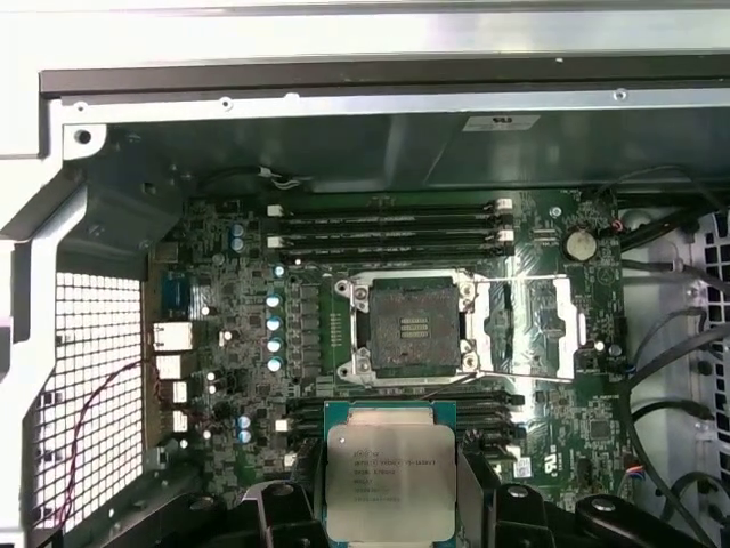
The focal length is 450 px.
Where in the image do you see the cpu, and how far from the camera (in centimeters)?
(390,473), 14.8 centimeters

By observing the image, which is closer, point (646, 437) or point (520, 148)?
point (520, 148)

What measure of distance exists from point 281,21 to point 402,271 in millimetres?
176

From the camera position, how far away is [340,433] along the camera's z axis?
0.150 m

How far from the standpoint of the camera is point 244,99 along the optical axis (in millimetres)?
155

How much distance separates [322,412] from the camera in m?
0.293

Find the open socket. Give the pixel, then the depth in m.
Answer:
(410,324), 0.299 m

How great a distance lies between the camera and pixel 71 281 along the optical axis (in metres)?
0.197

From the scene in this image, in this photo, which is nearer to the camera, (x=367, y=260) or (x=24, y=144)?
(x=24, y=144)

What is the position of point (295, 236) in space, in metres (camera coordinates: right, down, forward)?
(-0.045, -0.029, 0.300)

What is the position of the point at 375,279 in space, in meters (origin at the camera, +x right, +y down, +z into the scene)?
(0.008, -0.001, 0.301)

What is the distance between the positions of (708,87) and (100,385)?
0.928 ft

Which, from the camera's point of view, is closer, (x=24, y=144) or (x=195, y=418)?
(x=24, y=144)

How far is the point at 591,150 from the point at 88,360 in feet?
0.887

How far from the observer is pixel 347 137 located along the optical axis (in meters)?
0.210

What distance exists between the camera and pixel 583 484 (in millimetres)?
297

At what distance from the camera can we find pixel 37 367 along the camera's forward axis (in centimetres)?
16.1

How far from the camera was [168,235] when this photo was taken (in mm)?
292

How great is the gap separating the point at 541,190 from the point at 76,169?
0.269 meters
